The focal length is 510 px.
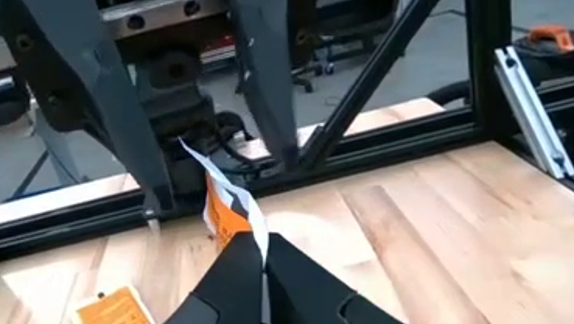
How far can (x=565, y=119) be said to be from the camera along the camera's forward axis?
2.068ft

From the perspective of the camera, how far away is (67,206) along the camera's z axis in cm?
64.1

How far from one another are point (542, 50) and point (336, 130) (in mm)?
1269

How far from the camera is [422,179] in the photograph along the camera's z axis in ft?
1.898

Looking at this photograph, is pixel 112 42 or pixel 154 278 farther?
pixel 154 278

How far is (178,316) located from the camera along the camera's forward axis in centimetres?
6.6

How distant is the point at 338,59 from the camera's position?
12.035 feet

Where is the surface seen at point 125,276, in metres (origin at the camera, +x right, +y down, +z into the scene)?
(-0.169, 0.119, 0.504)

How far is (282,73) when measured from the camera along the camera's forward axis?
0.459 ft

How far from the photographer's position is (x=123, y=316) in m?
0.440

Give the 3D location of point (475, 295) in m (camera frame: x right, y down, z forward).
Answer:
(0.141, 0.102, 0.405)

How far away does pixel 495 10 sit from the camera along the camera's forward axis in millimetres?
569

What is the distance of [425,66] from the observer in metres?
3.214

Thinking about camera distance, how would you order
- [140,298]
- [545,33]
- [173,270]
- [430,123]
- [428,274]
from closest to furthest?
[428,274] < [140,298] < [173,270] < [430,123] < [545,33]

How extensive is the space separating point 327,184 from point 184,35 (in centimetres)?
43.4

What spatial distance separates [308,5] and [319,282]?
12.1 cm

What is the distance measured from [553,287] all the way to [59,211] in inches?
21.56

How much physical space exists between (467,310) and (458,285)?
2.9cm

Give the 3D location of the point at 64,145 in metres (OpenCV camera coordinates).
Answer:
(-0.994, -0.074, 2.131)

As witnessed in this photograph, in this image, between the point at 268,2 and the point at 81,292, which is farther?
the point at 81,292

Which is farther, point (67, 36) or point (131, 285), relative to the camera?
point (131, 285)

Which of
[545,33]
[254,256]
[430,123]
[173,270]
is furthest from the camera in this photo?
[545,33]

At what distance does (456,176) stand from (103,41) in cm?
49.1
